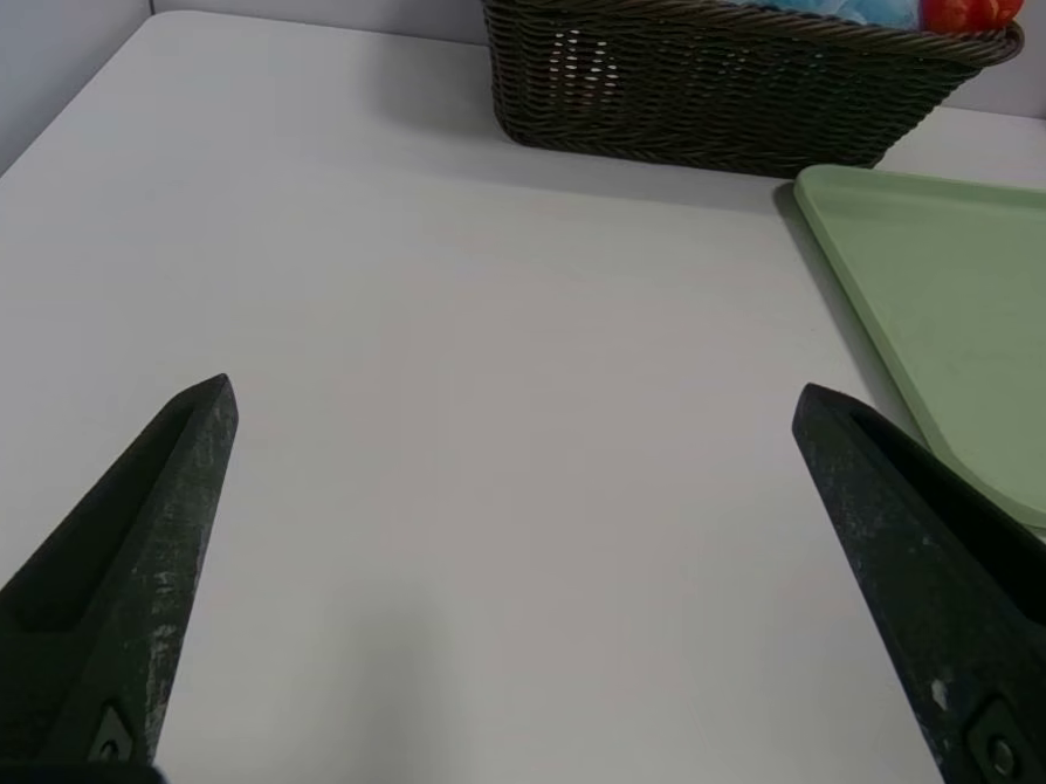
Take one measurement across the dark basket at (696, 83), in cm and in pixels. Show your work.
Physical size ~ 24.8 cm
Edge pixels: (493, 68), (940, 103)
Apparent size = sqrt((940 - 493)**2 + (103 - 68)**2) = 448 px
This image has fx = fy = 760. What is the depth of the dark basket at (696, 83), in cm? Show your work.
Depth = focal length * physical size / apparent size = 760 * 24.8 / 448 = 42.1 cm
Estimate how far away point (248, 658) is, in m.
0.21
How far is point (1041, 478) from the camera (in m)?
0.30
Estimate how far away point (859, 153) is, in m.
0.45
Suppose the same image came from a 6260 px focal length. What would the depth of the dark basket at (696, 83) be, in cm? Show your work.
Depth = focal length * physical size / apparent size = 6260 * 24.8 / 448 = 346.5 cm
